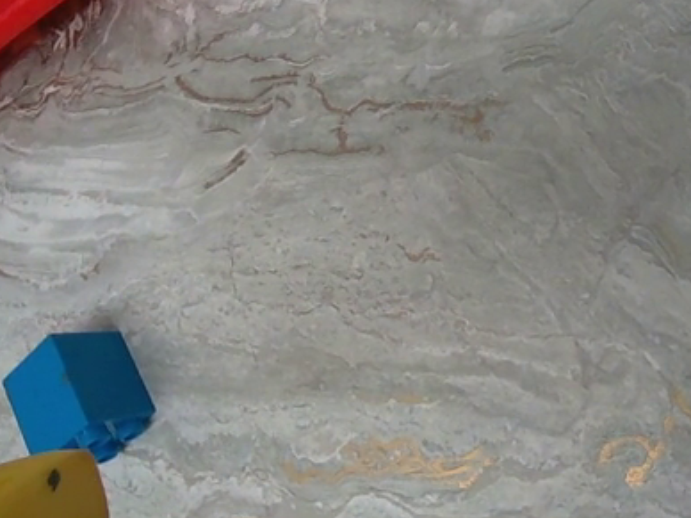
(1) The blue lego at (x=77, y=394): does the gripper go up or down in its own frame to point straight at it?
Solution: down
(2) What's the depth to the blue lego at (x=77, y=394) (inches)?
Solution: 9.7
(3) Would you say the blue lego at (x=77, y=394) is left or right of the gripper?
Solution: left
